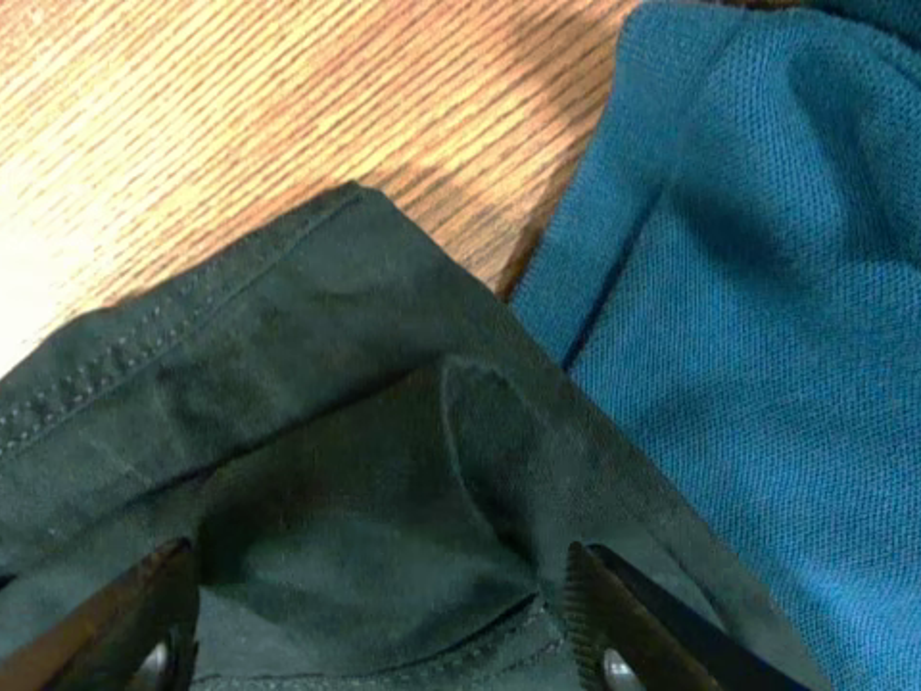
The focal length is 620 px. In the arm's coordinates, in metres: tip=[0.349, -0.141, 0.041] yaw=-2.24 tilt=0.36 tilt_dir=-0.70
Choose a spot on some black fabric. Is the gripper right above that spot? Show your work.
Black fabric: at (309, 413)
Spot straight below the gripper: (393, 534)
Gap right in the image ≈ -0.016 m
Gap up in the image ≈ 0.019 m
Image right, in the arm's axes = (cos(yaw), sin(yaw)) = (cos(-2.24), sin(-2.24)) = (-0.620, -0.784)
Image up, in the arm's axes = (-sin(yaw), cos(yaw)) = (0.784, -0.620)
Move = gap right * image right + gap up * image up = -0.016 * (-0.620, -0.784) + 0.019 * (0.784, -0.620) = (0.025, 0.001) m
Target = tip + move = (0.349, -0.141) + (0.025, 0.001) = (0.374, -0.140) m
Distance to move = sqrt(0.025^2 + 0.001^2) = 0.025 m
Lined up (within 0.02 m)? 0.025 >= 0.02, so no
